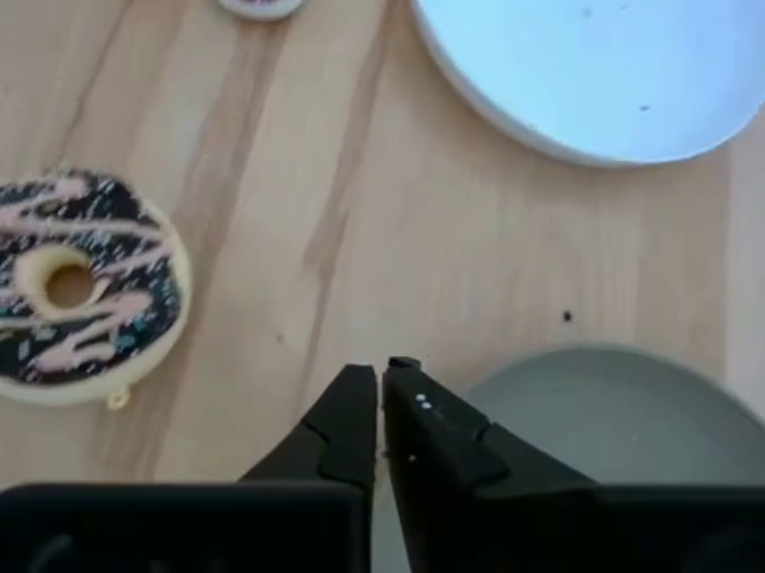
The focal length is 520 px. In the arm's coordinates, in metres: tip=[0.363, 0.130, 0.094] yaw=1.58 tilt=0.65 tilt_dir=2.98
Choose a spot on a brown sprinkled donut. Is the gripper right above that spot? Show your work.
Brown sprinkled donut: pixel (62, 287)
Going straight down, the gripper lands at: (324, 404)
Gap right in the image ≈ -0.096 m
Gap up in the image ≈ 0.038 m
Image right, in the arm's axes = (cos(yaw), sin(yaw)) = (cos(1.58), sin(1.58)) = (-0.009, 1.000)
Image up, in the arm's axes = (-sin(yaw), cos(yaw)) = (-1.000, -0.009)
Move = gap right * image right + gap up * image up = -0.096 * (-0.009, 1.000) + 0.038 * (-1.000, -0.009) = (-0.037, -0.096) m
New position = tip + move = (0.363, 0.130) + (-0.037, -0.096) = (0.326, 0.034) m
Distance to move = sqrt((-0.037)^2 + (-0.096)^2) = 0.103 m
Lined up (within 0.02 m)? 0.103 >= 0.02, so no
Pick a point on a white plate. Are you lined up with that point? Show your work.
White plate: pixel (612, 72)
Going straight down, the gripper lands at: (324, 404)
Gap right in the image ≈ 0.143 m
Gap up in the image ≈ 0.164 m
Image right, in the arm's axes = (cos(yaw), sin(yaw)) = (cos(1.58), sin(1.58)) = (-0.009, 1.000)
Image up, in the arm's axes = (-sin(yaw), cos(yaw)) = (-1.000, -0.009)
Move = gap right * image right + gap up * image up = 0.143 * (-0.009, 1.000) + 0.164 * (-1.000, -0.009) = (-0.165, 0.142) m
New position = tip + move = (0.363, 0.130) + (-0.165, 0.142) = (0.198, 0.272) m
Distance to move = sqrt((-0.165)^2 + 0.142^2) = 0.218 m
Lined up (within 0.02 m)? 0.218 >= 0.02, so no
